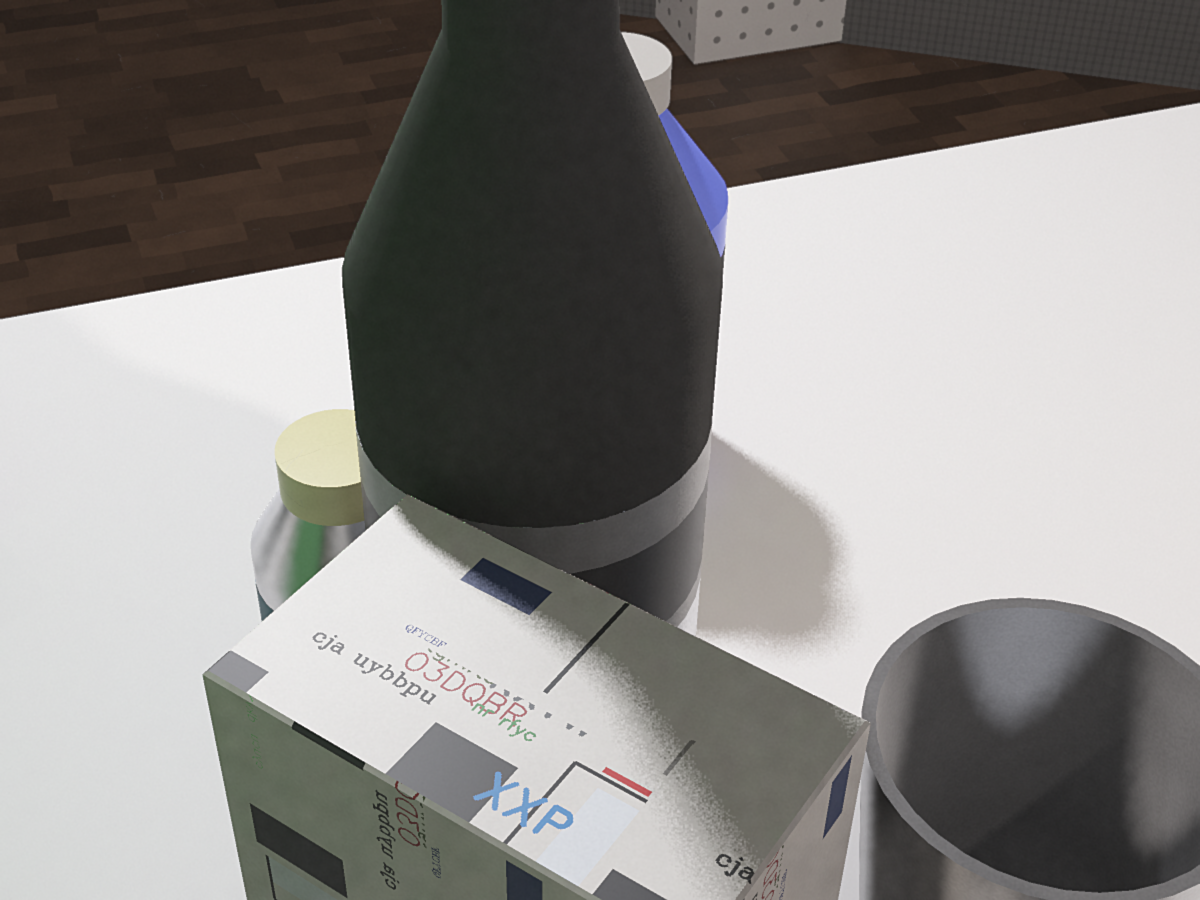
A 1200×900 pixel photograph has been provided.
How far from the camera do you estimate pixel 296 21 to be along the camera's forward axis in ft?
8.51

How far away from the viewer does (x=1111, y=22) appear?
2452 millimetres

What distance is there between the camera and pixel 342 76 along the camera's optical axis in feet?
8.10

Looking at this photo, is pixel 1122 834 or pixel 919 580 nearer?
pixel 1122 834

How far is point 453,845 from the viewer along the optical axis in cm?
28.1

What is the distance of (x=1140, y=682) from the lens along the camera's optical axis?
0.38m

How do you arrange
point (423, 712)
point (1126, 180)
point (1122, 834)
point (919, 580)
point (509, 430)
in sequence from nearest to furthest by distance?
point (423, 712) → point (509, 430) → point (1122, 834) → point (919, 580) → point (1126, 180)

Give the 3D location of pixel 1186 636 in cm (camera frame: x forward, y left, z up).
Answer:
(52.5, -17.9, -5.7)

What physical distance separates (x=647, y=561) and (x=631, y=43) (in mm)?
196

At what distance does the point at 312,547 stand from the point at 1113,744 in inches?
7.74

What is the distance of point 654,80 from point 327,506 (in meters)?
0.15

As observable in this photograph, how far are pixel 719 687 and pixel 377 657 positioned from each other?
60mm

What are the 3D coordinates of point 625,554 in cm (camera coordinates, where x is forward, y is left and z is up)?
(35.1, -0.5, -2.1)

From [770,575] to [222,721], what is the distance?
26.6 cm

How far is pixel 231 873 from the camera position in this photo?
454 mm

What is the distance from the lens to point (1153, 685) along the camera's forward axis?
1.232 ft

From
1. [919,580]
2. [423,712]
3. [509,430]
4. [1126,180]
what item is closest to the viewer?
[423,712]

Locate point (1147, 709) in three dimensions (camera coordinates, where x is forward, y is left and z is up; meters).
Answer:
(0.379, -0.120, -0.057)

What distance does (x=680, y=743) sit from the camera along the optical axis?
0.946ft

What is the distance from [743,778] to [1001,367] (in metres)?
0.37

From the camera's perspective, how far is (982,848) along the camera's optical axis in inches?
16.62

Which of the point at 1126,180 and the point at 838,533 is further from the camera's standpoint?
the point at 1126,180

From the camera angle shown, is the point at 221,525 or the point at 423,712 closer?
the point at 423,712
